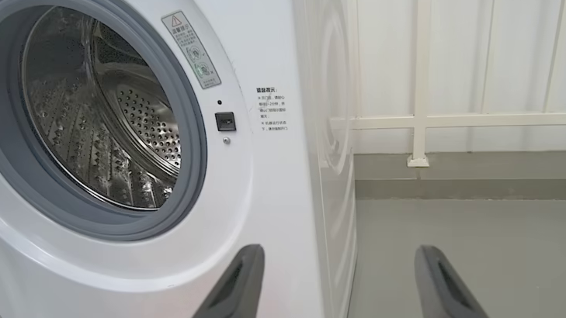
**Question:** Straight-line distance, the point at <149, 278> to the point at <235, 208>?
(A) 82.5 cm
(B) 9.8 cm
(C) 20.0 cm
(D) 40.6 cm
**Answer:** C

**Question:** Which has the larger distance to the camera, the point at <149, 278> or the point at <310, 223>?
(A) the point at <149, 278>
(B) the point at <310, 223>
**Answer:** A

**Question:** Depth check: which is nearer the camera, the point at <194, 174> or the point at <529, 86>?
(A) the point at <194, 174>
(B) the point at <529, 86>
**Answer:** A

